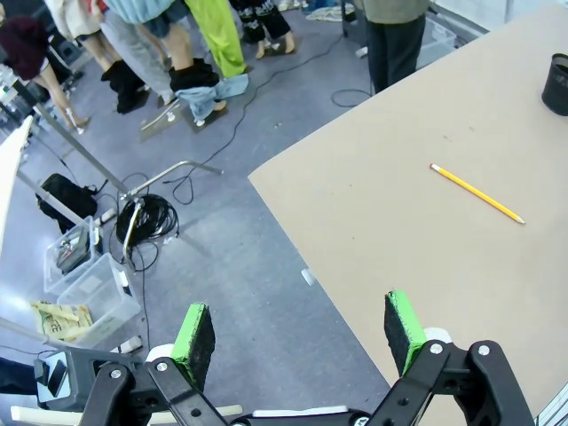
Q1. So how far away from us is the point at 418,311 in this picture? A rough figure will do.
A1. ~0.38 m

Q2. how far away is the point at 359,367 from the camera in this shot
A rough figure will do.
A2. ~1.16 m

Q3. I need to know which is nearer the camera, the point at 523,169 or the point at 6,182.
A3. the point at 523,169

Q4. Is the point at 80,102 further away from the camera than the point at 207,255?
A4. yes

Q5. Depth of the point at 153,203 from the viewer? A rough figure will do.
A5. ~1.91 m

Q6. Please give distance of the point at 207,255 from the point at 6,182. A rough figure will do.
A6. ~1.09 m

